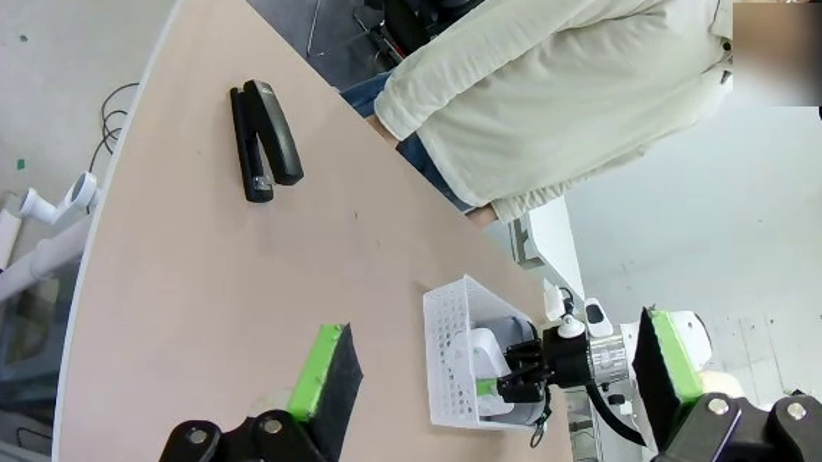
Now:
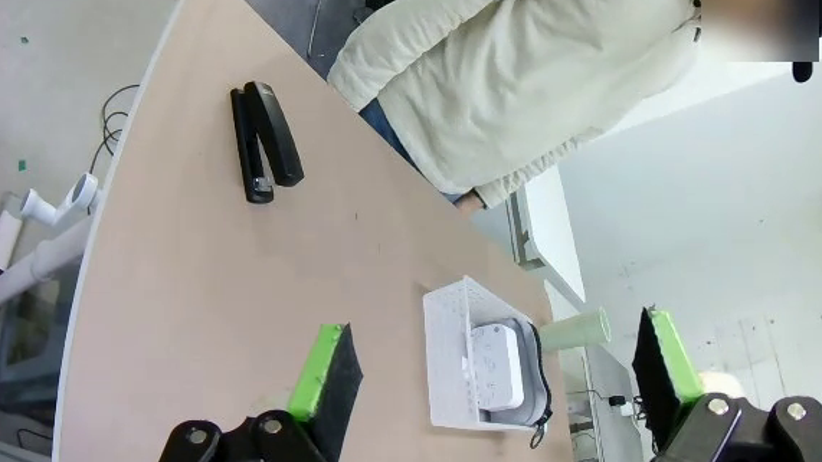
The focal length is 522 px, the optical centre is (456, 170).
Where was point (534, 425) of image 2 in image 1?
[534, 424]
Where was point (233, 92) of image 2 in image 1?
[233, 91]
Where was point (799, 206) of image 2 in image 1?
[798, 205]
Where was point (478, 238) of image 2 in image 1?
[478, 237]
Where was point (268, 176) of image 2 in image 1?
[268, 175]
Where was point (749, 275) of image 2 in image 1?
[748, 274]
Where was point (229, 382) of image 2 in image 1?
[229, 381]
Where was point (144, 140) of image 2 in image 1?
[144, 139]
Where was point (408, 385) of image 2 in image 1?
[407, 384]
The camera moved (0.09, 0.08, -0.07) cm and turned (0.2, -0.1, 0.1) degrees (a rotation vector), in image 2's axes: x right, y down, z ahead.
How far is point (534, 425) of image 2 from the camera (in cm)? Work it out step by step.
In image 1: (534, 424)
Lens distortion: too large to triangulate
Depth ≈ 78.1 cm
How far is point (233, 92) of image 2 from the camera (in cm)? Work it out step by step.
In image 1: (233, 91)
Lens distortion: too large to triangulate
Depth ≈ 50.4 cm
